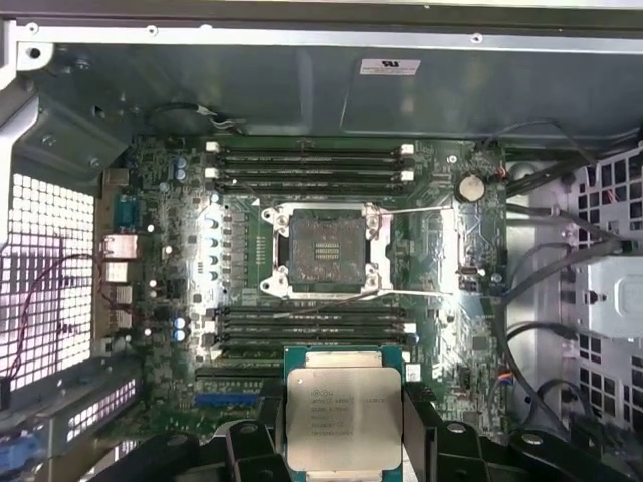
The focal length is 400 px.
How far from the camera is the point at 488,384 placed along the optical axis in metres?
0.313

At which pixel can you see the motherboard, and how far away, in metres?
(442, 302), 0.315 metres

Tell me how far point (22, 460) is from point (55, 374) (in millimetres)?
53

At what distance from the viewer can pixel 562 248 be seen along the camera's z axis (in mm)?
331

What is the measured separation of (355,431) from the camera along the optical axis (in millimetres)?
143

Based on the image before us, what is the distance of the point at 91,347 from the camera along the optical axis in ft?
0.897

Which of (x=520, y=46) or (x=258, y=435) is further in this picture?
(x=520, y=46)

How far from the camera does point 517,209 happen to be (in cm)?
33.1

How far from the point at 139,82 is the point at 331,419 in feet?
0.688

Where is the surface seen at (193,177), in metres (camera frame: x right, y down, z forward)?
(-0.102, -0.055, 0.315)

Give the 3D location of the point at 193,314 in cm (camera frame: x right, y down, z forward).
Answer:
(-10.0, 5.4, 31.0)

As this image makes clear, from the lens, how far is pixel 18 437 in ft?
0.628

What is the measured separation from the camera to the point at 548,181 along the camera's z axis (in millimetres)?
326

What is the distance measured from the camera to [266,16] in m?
0.167

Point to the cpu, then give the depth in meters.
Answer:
[344, 416], 0.143 meters

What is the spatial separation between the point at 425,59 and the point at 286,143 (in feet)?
0.484

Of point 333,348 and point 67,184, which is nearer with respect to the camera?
point 333,348

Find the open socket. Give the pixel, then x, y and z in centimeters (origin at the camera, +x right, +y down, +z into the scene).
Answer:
[327,246], at (0.4, 0.0, 31.1)

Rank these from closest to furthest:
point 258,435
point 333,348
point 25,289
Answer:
point 258,435, point 333,348, point 25,289

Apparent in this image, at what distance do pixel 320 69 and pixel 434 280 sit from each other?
183mm
